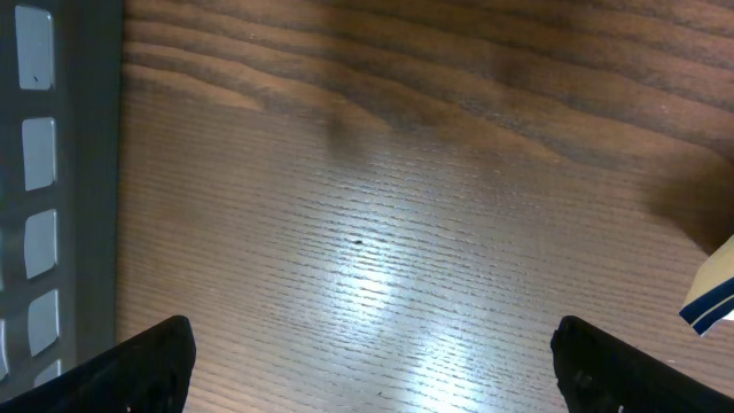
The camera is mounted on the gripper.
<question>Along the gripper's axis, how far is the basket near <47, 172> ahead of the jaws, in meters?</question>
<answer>Roughly 0.061m.</answer>
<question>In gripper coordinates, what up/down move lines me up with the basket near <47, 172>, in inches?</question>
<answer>Move 0.9in up.</answer>
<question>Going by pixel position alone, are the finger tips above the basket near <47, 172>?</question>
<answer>No.</answer>
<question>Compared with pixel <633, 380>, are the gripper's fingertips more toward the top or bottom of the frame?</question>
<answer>The gripper's fingertips are closer to the top edge than pixel <633, 380>.</answer>
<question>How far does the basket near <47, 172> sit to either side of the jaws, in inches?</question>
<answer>That's 4.8in to the left.</answer>
